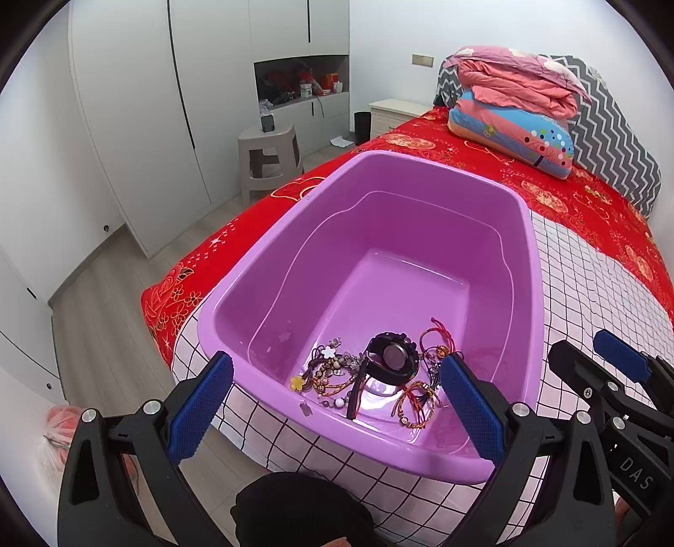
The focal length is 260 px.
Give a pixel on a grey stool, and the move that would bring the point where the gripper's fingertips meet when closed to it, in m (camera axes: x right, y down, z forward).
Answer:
(269, 160), offset (-0.420, -0.785, 1.304)

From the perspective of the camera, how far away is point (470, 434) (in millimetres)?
74

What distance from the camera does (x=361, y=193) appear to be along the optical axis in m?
0.368

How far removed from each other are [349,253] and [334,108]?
6.833ft

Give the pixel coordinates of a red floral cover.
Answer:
[568,197]

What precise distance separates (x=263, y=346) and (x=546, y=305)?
1.676 feet

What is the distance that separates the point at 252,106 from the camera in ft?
4.199

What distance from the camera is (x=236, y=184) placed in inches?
60.32

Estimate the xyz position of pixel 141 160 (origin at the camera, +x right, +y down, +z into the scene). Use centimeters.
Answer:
(-100.1, -61.8, 92.6)

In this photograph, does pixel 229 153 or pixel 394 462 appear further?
pixel 229 153

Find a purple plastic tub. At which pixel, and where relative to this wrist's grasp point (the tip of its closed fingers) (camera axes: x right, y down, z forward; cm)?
(522, 269), offset (19.0, -4.7, 8.4)

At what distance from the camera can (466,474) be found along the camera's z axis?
99mm

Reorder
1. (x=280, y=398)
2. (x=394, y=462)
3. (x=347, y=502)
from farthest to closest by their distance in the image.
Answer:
(x=347, y=502)
(x=280, y=398)
(x=394, y=462)

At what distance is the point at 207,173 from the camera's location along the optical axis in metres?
1.313

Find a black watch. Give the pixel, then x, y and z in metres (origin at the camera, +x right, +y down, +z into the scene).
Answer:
[391, 358], at (0.069, 0.098, 0.315)

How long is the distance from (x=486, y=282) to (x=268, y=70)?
2.120 m

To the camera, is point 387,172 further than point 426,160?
Yes

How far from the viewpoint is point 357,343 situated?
0.357m

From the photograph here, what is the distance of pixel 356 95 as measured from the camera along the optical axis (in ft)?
6.259

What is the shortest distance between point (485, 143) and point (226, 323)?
123.7 cm

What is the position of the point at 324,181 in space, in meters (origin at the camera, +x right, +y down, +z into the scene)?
(-0.015, -0.119, 0.291)
